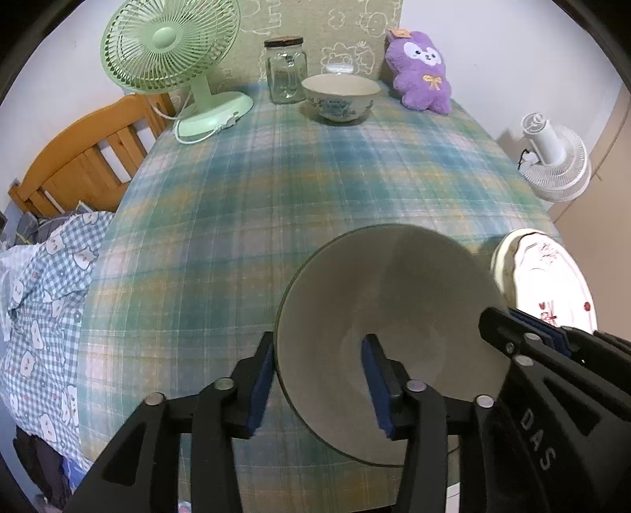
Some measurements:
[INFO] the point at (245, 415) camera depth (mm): 63
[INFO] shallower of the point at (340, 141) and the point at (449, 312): point at (449, 312)
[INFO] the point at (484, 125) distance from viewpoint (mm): 524
